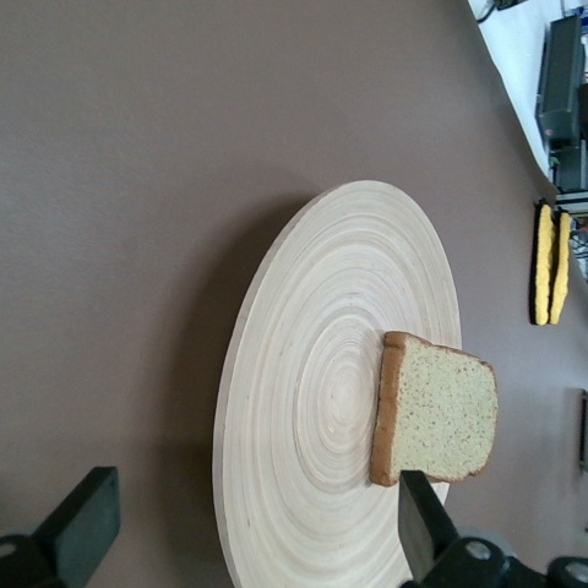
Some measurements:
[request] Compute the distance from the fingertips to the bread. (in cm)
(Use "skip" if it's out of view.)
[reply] 26.1 cm.
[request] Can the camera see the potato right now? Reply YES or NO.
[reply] NO.
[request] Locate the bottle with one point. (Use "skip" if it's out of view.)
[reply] skip
